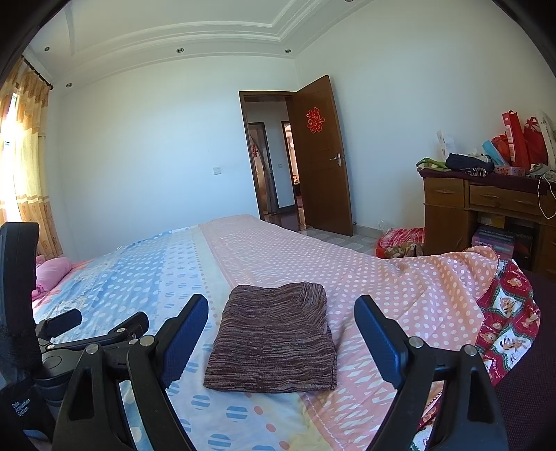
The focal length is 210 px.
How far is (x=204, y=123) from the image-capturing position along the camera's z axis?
220.1 centimetres

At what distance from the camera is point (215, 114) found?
7.304 feet

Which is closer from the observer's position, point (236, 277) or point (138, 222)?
point (236, 277)

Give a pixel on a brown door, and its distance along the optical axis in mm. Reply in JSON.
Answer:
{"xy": [323, 156], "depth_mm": 2518}

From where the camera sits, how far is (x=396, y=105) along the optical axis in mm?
1483

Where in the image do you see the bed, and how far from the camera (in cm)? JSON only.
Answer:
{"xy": [348, 278], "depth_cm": 49.3}

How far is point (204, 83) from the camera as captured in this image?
2.053 meters

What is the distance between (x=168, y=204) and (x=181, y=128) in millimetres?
922

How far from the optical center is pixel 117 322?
0.433 metres

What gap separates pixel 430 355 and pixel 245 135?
9.167 feet

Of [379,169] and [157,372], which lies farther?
[379,169]

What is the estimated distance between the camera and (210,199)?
95.66 inches

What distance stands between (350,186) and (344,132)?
2.137ft

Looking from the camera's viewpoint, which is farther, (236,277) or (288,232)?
(288,232)

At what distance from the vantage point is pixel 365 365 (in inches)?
9.44

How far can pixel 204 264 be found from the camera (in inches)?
29.77

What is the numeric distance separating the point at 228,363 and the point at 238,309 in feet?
0.428

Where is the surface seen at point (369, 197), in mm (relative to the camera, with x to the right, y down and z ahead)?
(985, -457, 2203)

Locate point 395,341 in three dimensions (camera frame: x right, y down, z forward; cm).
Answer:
(5.1, 4.6, 7.7)

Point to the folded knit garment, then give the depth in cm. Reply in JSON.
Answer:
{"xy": [275, 343], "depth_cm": 30.3}

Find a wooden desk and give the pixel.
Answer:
[487, 205]
